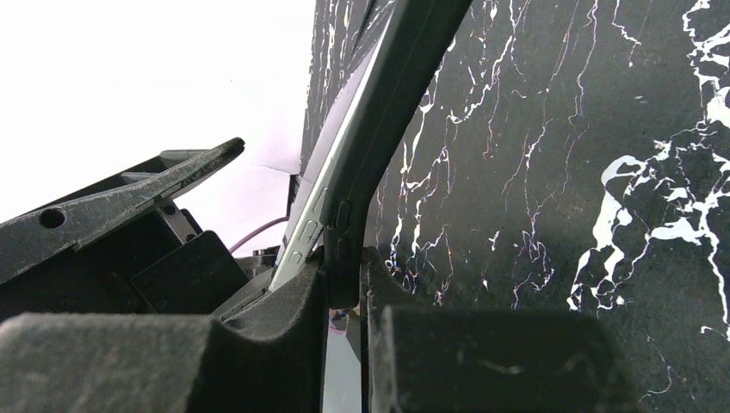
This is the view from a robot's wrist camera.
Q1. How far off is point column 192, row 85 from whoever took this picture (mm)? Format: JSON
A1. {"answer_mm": 613}

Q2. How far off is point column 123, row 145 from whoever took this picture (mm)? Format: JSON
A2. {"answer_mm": 608}

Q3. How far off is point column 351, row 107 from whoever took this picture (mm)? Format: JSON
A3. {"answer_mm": 92}

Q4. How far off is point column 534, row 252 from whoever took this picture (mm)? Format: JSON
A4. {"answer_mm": 239}

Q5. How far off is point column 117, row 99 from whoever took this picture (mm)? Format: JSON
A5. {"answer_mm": 579}

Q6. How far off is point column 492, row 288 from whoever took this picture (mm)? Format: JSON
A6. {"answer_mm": 273}

